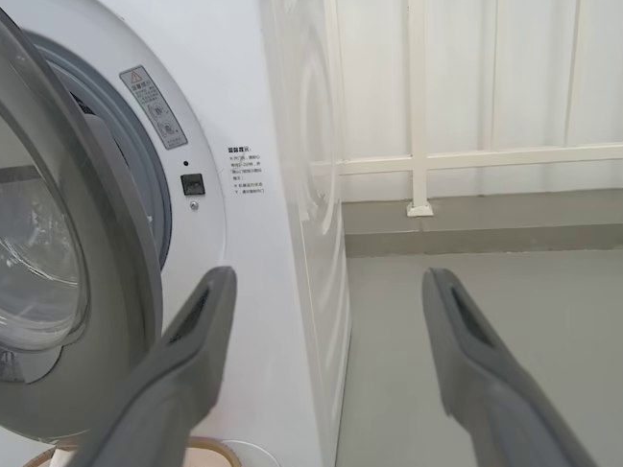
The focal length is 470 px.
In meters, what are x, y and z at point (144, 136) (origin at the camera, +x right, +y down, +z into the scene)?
(-0.174, -0.101, 0.488)

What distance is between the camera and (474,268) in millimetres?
1289

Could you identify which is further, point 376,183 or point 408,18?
point 376,183

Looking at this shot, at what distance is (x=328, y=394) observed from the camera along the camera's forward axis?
67.7 centimetres

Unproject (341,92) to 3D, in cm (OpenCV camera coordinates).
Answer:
(8.8, -43.4, 144.6)

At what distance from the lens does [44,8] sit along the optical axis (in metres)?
0.447

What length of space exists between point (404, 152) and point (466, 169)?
0.717 ft

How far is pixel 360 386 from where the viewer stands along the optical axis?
88.4 cm

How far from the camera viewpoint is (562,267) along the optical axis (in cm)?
123.8

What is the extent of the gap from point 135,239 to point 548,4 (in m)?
1.408

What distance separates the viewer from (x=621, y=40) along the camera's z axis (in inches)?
51.43

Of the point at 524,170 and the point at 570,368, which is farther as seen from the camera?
the point at 524,170

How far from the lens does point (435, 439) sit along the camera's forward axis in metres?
0.755

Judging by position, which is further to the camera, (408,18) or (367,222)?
(367,222)

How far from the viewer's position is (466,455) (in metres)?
0.721

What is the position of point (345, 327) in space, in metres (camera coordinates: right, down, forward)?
(0.064, 0.185, 0.920)

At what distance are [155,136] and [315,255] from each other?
24.2 centimetres

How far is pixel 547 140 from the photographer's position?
56.92 inches

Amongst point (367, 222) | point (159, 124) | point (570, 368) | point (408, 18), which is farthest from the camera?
point (367, 222)

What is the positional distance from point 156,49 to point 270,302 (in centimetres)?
27.8

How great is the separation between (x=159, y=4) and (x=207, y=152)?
0.459 ft

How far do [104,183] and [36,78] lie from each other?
8.1 cm

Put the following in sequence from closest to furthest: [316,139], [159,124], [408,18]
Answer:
1. [159,124]
2. [316,139]
3. [408,18]
